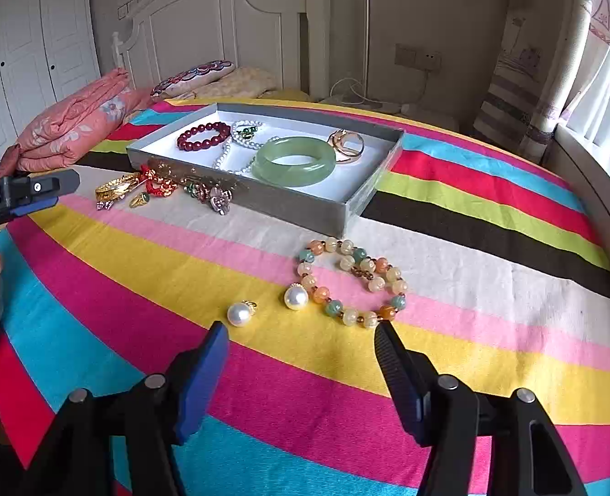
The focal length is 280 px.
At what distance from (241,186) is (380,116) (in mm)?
299

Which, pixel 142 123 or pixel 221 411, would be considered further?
pixel 142 123

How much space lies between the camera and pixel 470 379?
12.2 cm

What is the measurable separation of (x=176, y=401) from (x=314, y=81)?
1181 millimetres

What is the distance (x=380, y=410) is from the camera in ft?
0.383

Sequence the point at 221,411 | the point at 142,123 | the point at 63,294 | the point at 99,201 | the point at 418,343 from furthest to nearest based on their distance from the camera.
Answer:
the point at 142,123, the point at 99,201, the point at 63,294, the point at 418,343, the point at 221,411

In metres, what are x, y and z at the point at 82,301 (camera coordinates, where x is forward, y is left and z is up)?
(0.162, 0.170, -0.039)

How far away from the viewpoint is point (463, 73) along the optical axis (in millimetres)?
755

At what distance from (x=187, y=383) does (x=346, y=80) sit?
3.867ft

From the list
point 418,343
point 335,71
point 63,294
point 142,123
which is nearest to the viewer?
point 418,343

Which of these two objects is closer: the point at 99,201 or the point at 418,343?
the point at 418,343

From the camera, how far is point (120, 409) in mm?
60

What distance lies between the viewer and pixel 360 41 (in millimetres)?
850

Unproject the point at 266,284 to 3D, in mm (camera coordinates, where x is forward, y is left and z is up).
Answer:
(174, 24, -23)

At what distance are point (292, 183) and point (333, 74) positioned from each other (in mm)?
997

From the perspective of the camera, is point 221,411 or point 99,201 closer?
point 221,411

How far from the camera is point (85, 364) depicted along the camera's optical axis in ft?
0.421

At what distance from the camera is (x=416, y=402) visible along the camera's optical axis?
2.61 inches

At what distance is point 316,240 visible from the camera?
0.192 metres

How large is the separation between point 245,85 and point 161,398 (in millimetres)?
1132

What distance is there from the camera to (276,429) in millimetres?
112

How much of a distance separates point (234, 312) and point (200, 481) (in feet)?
0.307

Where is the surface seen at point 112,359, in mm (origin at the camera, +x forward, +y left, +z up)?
(133, 119, -68)
